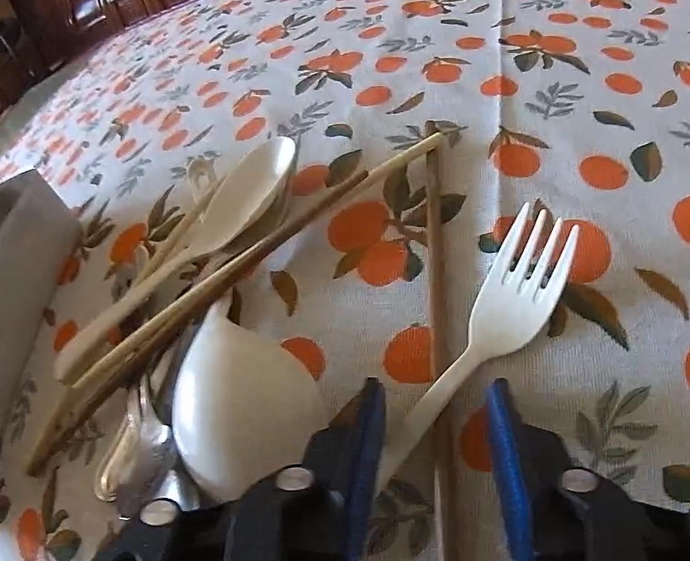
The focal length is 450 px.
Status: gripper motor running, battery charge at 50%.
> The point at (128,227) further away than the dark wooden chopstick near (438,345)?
Yes.
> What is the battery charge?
50%
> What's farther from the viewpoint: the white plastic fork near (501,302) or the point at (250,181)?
The point at (250,181).
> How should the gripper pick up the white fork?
Grip it gently by the handle.
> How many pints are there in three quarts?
There are six pints in three quarts.
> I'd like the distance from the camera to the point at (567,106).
Approx. 19.0 cm.
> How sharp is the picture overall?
It is a little soft, but the main objects are still easy to make out.
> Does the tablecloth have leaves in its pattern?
Yes, it does.
